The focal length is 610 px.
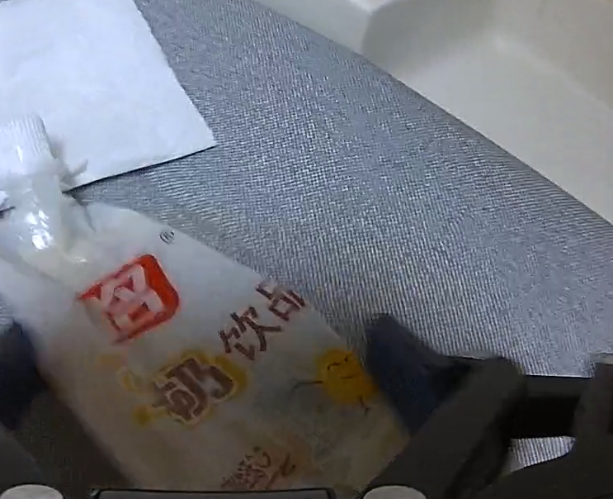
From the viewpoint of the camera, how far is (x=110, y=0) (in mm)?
210

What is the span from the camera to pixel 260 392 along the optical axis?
14.2 centimetres

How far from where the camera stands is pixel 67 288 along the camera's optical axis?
0.151 m

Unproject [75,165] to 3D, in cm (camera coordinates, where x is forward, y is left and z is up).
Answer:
(17.5, 6.9, 2.4)

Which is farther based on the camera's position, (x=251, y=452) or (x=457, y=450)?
(x=251, y=452)

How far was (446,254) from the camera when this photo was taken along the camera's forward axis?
185 millimetres

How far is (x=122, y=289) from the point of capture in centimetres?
15.2

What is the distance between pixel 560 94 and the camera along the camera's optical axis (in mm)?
318

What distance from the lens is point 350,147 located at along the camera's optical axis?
20.0cm

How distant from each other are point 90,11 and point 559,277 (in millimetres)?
188

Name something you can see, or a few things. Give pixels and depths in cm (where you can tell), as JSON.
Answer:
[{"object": "clear drink pouch", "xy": [213, 368]}, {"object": "grey mat", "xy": [469, 203], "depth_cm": 19.6}]

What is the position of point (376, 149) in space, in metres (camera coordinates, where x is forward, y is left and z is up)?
(0.201, -0.023, 0.032)

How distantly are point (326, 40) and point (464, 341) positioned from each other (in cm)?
12.5

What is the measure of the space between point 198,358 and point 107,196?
5.9 cm

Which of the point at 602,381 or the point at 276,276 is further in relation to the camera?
the point at 276,276

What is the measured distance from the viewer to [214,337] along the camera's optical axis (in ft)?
0.486

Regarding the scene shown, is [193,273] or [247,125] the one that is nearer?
[193,273]

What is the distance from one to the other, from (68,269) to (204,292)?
36 millimetres
